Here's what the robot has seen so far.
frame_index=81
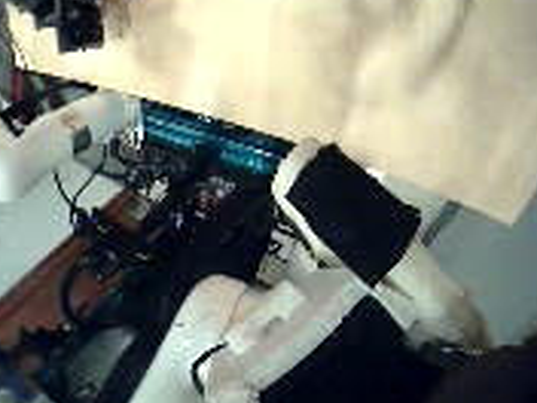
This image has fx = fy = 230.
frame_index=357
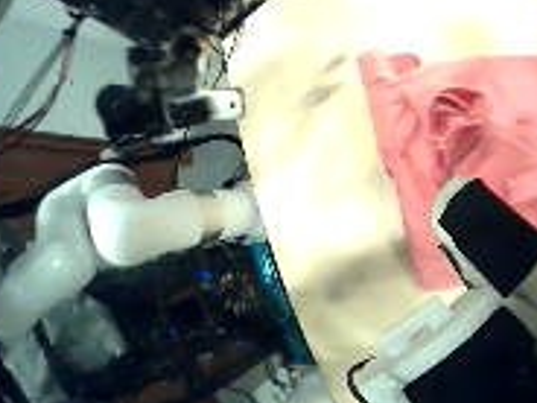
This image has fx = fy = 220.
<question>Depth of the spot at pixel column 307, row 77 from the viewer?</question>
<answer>333 mm</answer>
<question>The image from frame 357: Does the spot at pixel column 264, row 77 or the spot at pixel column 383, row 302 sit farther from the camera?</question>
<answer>The spot at pixel column 264, row 77</answer>
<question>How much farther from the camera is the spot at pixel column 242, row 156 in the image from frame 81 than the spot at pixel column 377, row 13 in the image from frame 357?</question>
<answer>186 mm</answer>
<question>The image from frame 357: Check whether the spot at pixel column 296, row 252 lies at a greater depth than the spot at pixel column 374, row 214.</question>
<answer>Yes</answer>
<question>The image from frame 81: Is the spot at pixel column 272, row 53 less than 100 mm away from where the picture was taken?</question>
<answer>No</answer>
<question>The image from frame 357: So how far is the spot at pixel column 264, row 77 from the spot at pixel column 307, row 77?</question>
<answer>110 mm</answer>
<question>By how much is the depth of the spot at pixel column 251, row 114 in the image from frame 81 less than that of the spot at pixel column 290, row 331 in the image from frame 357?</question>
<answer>187 mm</answer>
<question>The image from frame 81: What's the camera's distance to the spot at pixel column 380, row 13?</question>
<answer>193 mm</answer>
